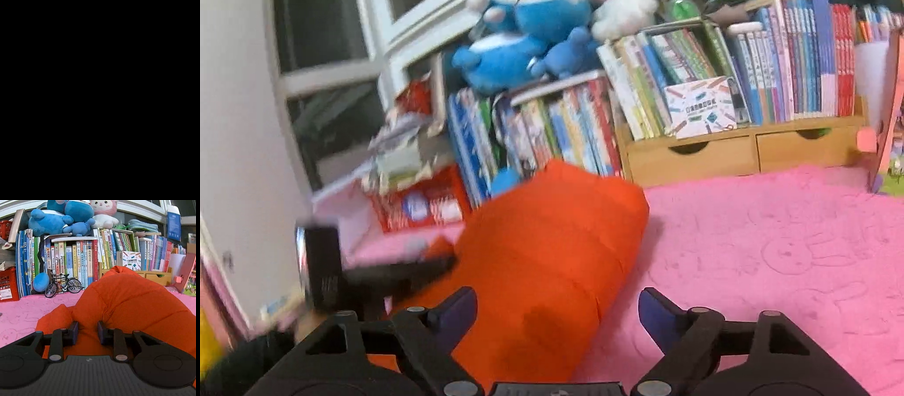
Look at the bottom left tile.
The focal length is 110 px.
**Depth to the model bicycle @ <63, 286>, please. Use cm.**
That's 46.8 cm.

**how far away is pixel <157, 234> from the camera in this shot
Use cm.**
About 55.2 cm.

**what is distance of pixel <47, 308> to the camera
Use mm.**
Close to 326 mm.

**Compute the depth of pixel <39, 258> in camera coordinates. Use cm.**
Maybe 38.5 cm.

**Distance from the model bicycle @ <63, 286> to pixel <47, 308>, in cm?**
It's about 16.5 cm.

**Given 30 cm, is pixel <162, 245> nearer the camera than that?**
no

